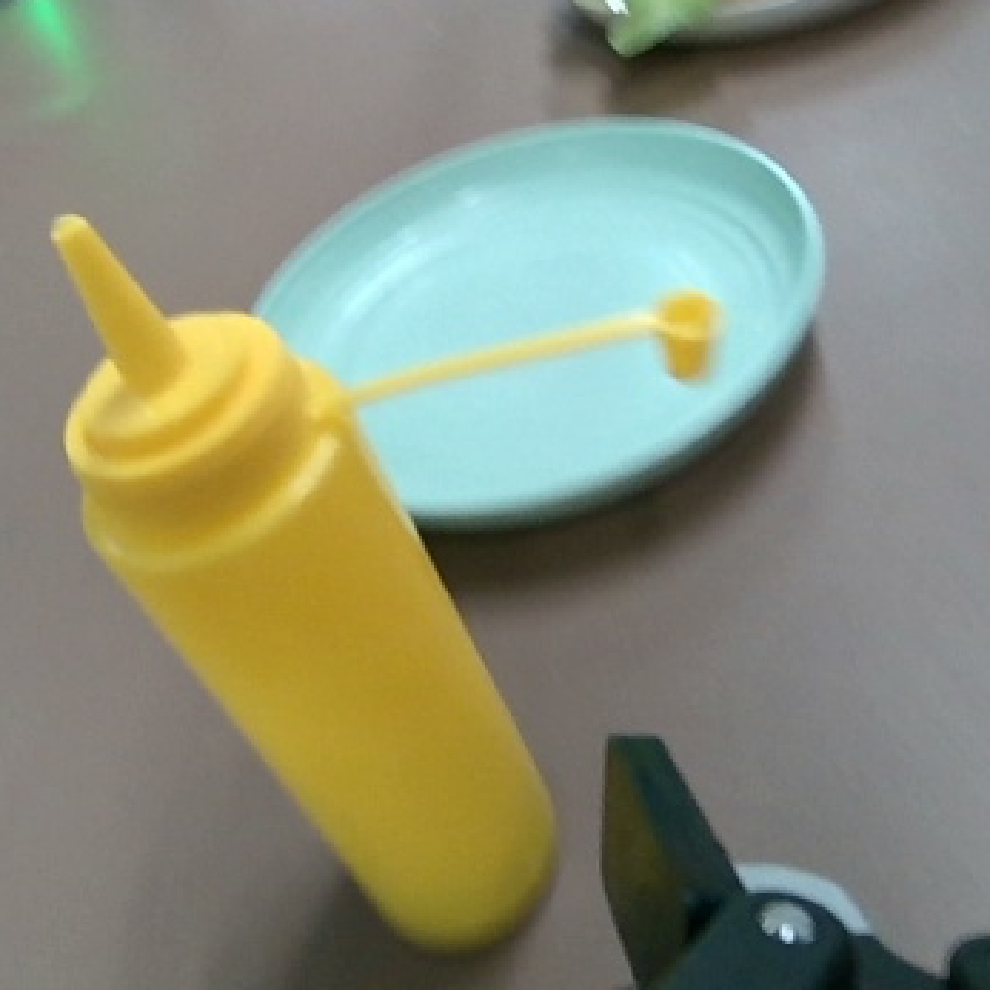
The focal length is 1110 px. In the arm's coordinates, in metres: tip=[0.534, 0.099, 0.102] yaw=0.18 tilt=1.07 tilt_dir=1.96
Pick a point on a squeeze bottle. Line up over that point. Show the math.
Squeeze bottle: at (246, 514)
Going straight down, the gripper lands: below the image
Error right in the image ≈ 0.006 m
Error up in the image ≈ 0.021 m
Image right, in the arm's axes = (cos(yaw), sin(yaw)) = (cos(0.18), sin(0.18)) = (0.984, 0.179)
Image up, in the arm's axes = (-sin(yaw), cos(yaw)) = (-0.179, 0.984)
Move = error right * image right + error up * image up = 0.006 * (0.984, 0.179) + 0.021 * (-0.179, 0.984) = (0.002, 0.022) m
Target = tip + move = (0.534, 0.099) + (0.002, 0.022) = (0.536, 0.121) m
Distance to move = sqrt(0.002^2 + 0.022^2) = 0.022 m
Lined up already (within 0.02 m)? 0.022 >= 0.02, so no
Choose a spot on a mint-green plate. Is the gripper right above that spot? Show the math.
Mint-green plate: at (537, 229)
Going straight down, the gripper lands: below the image
Error right in the image ≈ 0.050 m
Error up in the image ≈ 0.276 m
Image right, in the arm's axes = (cos(yaw), sin(yaw)) = (cos(0.18), sin(0.18)) = (0.984, 0.179)
Image up, in the arm's axes = (-sin(yaw), cos(yaw)) = (-0.179, 0.984)
Move = error right * image right + error up * image up = 0.050 * (0.984, 0.179) + 0.276 * (-0.179, 0.984) = (0.000, 0.281) m
Target = tip + move = (0.534, 0.099) + (0.000, 0.281) = (0.534, 0.380) m
Distance to move = sqrt(0.000^2 + 0.281^2) = 0.281 m
Lined up (within 0.02 m)? 0.281 >= 0.02, so no
